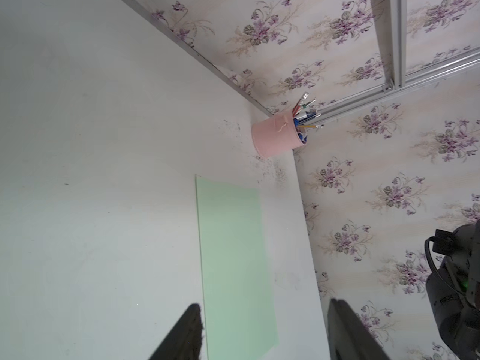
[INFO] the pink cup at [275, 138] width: 4 inches
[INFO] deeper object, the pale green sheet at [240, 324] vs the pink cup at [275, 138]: The pink cup
